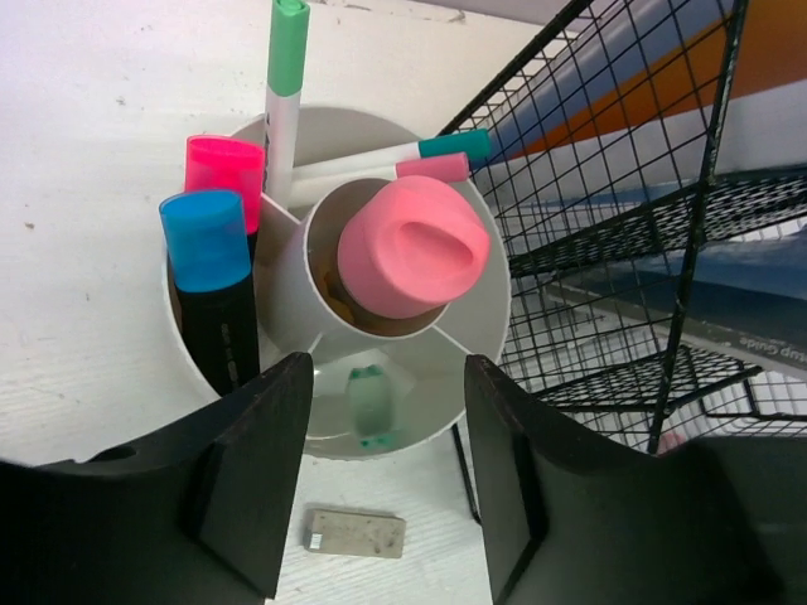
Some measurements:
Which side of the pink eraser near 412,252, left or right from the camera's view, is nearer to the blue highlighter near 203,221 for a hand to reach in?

Left.

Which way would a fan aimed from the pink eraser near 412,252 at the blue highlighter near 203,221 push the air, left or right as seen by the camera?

Left.

